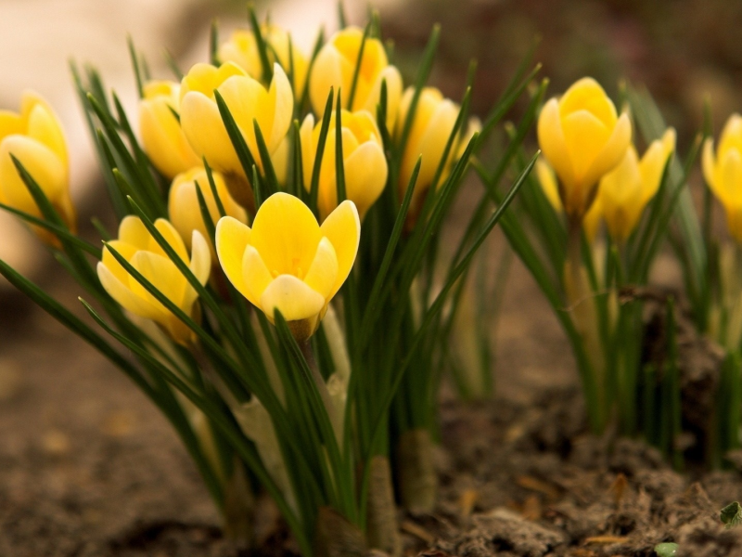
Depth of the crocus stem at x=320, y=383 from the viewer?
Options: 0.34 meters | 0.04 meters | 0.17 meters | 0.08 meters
0.34 meters

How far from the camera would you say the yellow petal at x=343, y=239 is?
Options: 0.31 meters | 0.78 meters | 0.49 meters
0.31 meters

